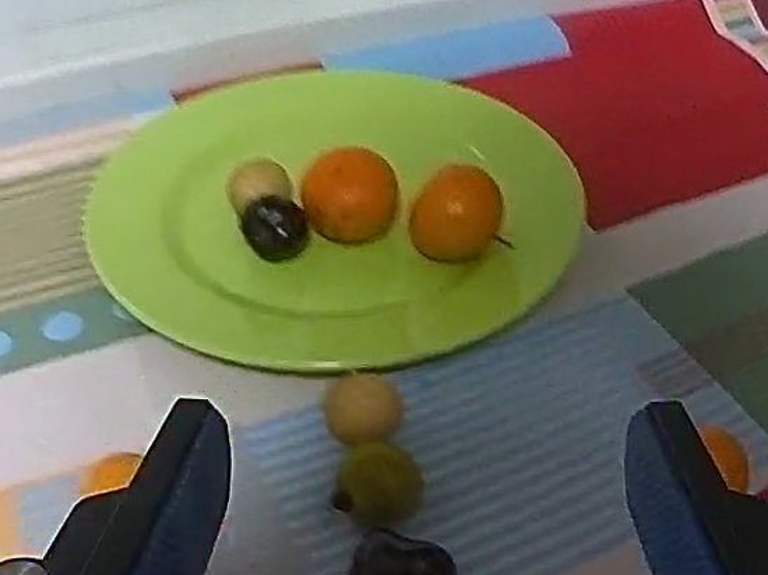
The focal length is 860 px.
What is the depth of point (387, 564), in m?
0.22
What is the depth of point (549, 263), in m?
0.34
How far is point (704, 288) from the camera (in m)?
0.36
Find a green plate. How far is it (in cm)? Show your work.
Pixel: (169, 250)
Edge pixels: (85, 221), (582, 221)
Size in pixels = 582 - 85 = 497 px
Real size ≈ 21.4 cm
Distance = focal length × real size / size in pixels = 860 × 21.4 / 497 = 37.0 cm
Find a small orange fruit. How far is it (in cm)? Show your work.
Pixel: (348, 193)
Edge pixels: (299, 195), (398, 195)
Size in pixels = 398 - 299 = 99 px
Real size ≈ 4.2 cm
Distance = focal length × real size / size in pixels = 860 × 4.2 / 99 = 36.5 cm
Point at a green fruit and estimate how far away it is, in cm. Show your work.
Pixel: (379, 483)
Edge pixels: (335, 484), (422, 484)
Size in pixels = 422 - 335 = 87 px
Real size ≈ 2.6 cm
Distance = focal length × real size / size in pixels = 860 × 2.6 / 87 = 25.7 cm
